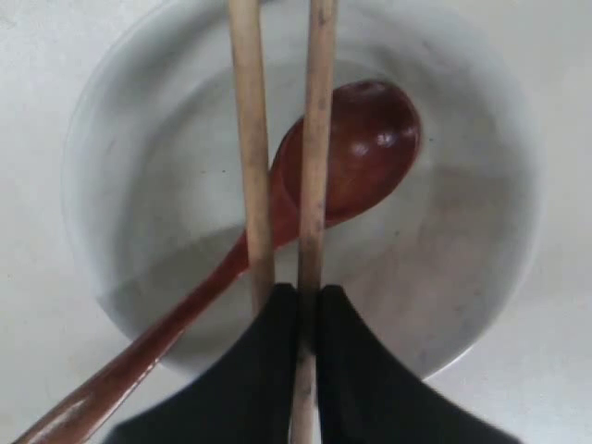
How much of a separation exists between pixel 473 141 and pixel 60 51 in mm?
142

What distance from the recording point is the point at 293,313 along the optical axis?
0.100 m

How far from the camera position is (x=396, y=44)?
0.125 m

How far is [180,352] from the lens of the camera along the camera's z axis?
0.477 feet

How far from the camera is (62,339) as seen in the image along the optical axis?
20.9 centimetres

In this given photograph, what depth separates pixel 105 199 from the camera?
133mm

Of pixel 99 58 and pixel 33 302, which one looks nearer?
pixel 99 58

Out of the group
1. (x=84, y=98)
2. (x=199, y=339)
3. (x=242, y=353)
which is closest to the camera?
(x=242, y=353)

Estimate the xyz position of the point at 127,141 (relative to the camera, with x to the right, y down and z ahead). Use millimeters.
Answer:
(-49, -18, 133)

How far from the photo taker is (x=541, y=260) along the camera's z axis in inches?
7.34

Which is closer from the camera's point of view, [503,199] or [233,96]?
[503,199]

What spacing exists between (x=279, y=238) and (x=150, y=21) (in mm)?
76

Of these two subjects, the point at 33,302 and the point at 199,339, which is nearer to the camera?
the point at 199,339

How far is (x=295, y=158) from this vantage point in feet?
0.481

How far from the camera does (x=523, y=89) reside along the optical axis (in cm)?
16.2

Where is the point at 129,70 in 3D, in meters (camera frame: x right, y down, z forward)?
(-0.042, -0.034, 0.116)

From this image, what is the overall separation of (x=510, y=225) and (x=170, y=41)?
10.3 cm

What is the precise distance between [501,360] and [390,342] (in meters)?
0.082

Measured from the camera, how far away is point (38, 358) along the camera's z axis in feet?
0.701

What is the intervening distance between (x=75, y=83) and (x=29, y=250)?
75mm

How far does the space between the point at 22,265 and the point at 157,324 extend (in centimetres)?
9.4

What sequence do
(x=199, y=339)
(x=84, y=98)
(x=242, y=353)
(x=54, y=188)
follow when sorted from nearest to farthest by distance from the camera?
(x=242, y=353)
(x=84, y=98)
(x=199, y=339)
(x=54, y=188)

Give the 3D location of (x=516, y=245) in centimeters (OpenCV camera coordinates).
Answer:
(6.1, 1.1, 12.6)
